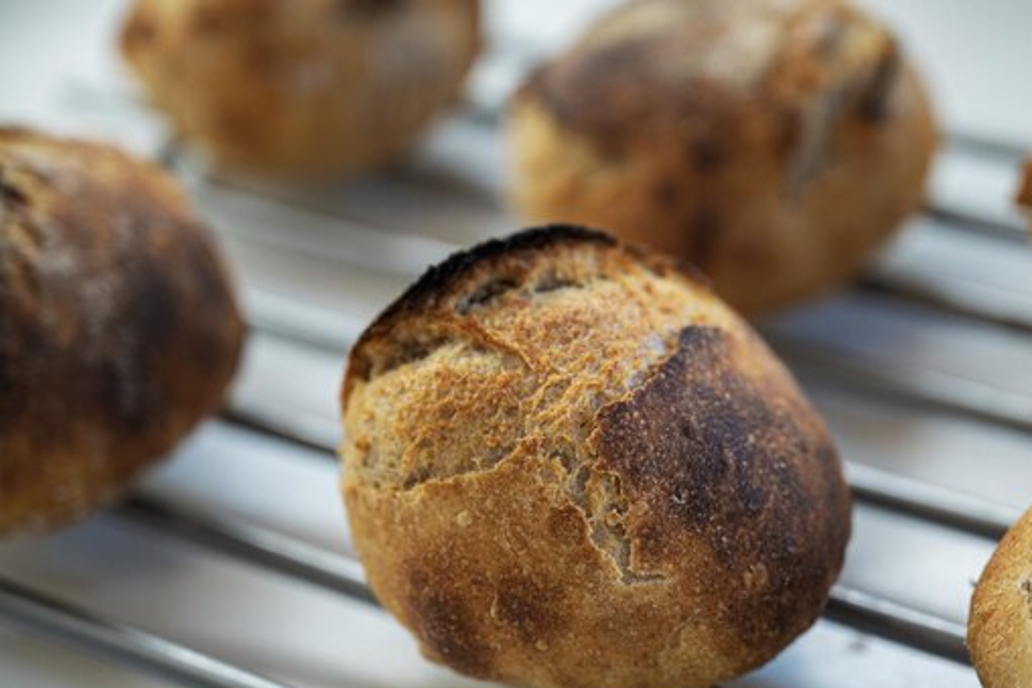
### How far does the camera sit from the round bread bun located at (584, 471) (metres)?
0.417m

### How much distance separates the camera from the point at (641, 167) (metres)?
0.539m

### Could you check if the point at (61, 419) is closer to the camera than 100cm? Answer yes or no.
yes

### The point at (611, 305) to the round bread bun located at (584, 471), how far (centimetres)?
3.5cm

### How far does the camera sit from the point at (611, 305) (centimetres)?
43.7cm

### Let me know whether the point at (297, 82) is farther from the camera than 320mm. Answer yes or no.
yes

